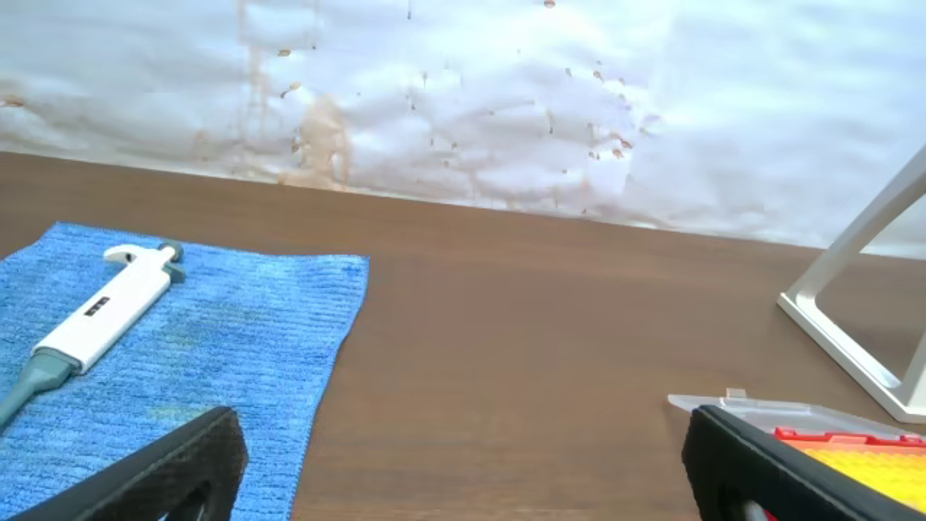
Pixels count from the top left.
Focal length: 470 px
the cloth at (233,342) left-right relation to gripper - left
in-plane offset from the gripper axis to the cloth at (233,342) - left by 17.3 cm; down by 13.0 cm
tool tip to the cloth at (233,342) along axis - 19.7 cm
